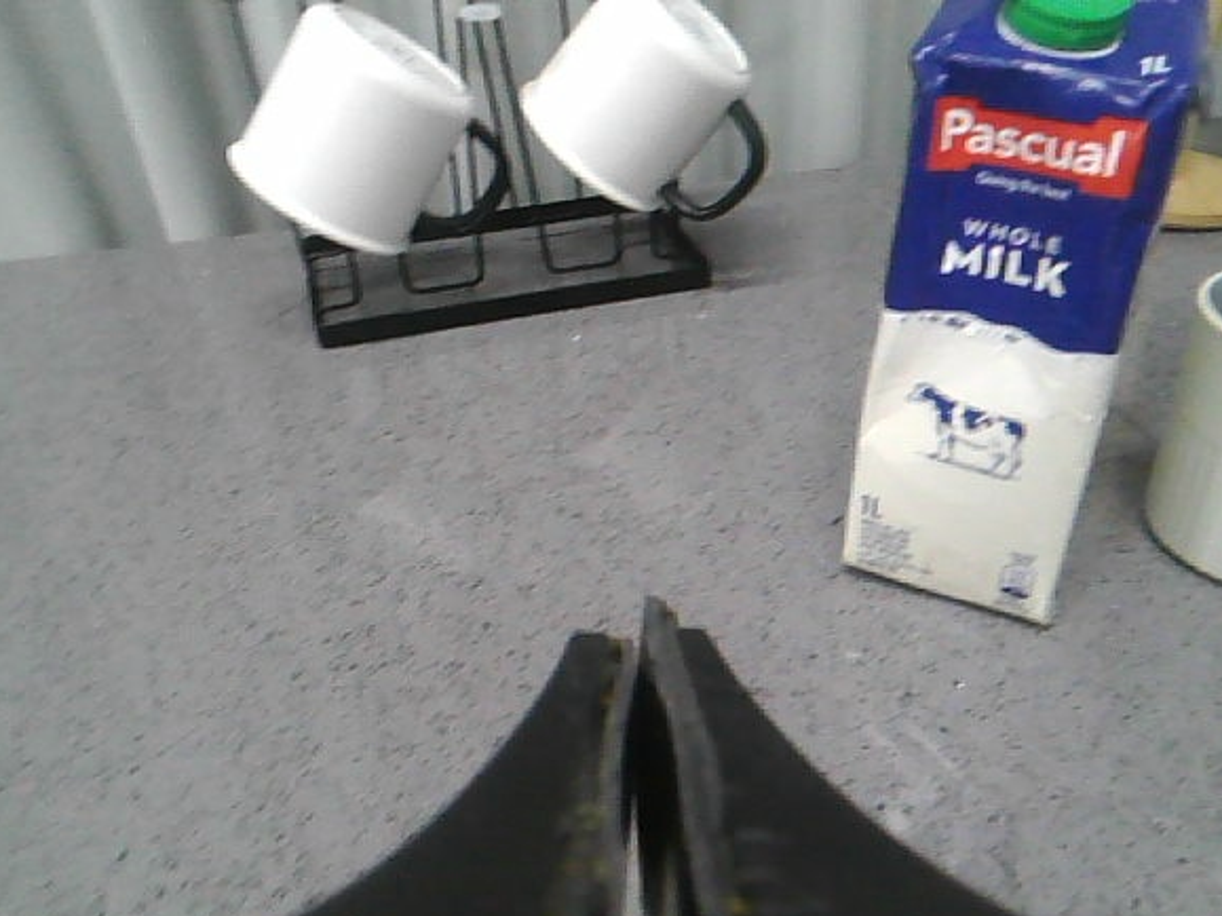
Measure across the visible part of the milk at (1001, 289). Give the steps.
Actual size ≈ 6.7 cm
Edges: (890, 268), (1128, 314)
Size in the image = sqrt((1128 - 890)^2 + (314 - 268)^2) = 242 px
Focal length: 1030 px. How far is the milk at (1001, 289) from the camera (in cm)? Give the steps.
Distance from the camera = focal length * actual size / size in the image = 1030 * 6.7 / 242 = 28.5 cm
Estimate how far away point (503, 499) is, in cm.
44.2
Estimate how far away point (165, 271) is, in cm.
65.2
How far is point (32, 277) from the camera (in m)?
0.65
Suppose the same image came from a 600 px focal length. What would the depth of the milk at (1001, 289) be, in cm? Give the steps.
Distance from the camera = focal length * actual size / size in the image = 600 * 6.7 / 242 = 16.6 cm
